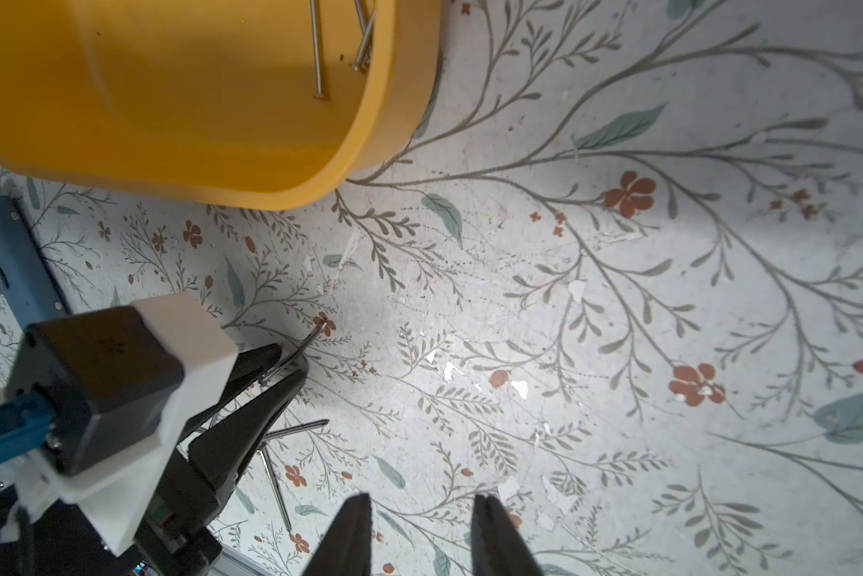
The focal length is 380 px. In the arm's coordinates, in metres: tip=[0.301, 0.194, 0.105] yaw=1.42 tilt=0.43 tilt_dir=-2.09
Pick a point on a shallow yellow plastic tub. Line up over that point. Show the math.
Shallow yellow plastic tub: at (131, 76)
Where the gripper would land: (510, 347)
Offset right in the image ≈ -0.225 m
Offset up in the image ≈ 0.121 m
Image right, in the arm's axes = (cos(yaw), sin(yaw)) = (cos(1.42), sin(1.42)) = (0.150, 0.989)
Image up, in the arm's axes = (-sin(yaw), cos(yaw)) = (-0.989, 0.150)
Move = offset right * image right + offset up * image up = -0.225 * (0.150, 0.989) + 0.121 * (-0.989, 0.150) = (-0.153, -0.204) m
Target = tip + move = (0.301, 0.194) + (-0.153, -0.204) = (0.148, -0.010) m
Distance to move = sqrt((-0.153)^2 + (-0.204)^2) = 0.255 m
Already lined up (within 0.02 m)? 0.255 >= 0.02, so no
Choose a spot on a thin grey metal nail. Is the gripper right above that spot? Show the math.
Thin grey metal nail: at (318, 95)
Where the gripper would land: (510, 347)
Offset right in the image ≈ -0.094 m
Offset up in the image ≈ 0.104 m
Image right, in the arm's axes = (cos(yaw), sin(yaw)) = (cos(1.42), sin(1.42)) = (0.150, 0.989)
Image up, in the arm's axes = (-sin(yaw), cos(yaw)) = (-0.989, 0.150)
Move = offset right * image right + offset up * image up = -0.094 * (0.150, 0.989) + 0.104 * (-0.989, 0.150) = (-0.117, -0.077) m
Target = tip + move = (0.301, 0.194) + (-0.117, -0.077) = (0.184, 0.117) m
Distance to move = sqrt((-0.117)^2 + (-0.077)^2) = 0.140 m
Lined up (within 0.02 m)? 0.140 >= 0.02, so no
